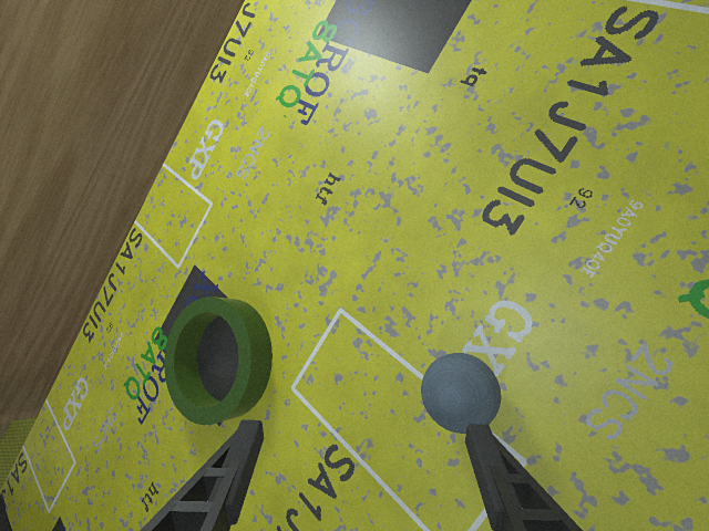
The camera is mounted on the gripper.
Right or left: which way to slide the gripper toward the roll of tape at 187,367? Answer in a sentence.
To line up with the roll of tape at 187,367, the gripper must shift left.

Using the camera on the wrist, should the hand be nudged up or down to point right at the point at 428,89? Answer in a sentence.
To be aimed dead at the point at 428,89, I should move in my camera view up.

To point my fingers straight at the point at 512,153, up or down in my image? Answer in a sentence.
For the jaws to point directly at the point at 512,153, the camera frame direction is up.

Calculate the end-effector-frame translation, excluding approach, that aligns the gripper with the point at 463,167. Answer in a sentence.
The planar move that aligns the end effector with the point at 463,167 is 2.6in to the right and 2.2in up.

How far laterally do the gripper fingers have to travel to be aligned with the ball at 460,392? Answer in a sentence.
To line the gripper up with the ball at 460,392, it needs to move 1.9in to the right.

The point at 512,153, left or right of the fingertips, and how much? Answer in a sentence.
I need to move sideways to line up with the point at 512,153, and the move is 3.6in to the right.

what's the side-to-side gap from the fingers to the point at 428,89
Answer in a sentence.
The left-right offset of the point at 428,89 with respect to the end effector is 1.7in to the right.

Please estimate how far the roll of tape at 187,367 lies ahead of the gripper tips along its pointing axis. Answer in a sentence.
For the fingertips to be even with the roll of tape at 187,367, the arm must advance 7.3in.

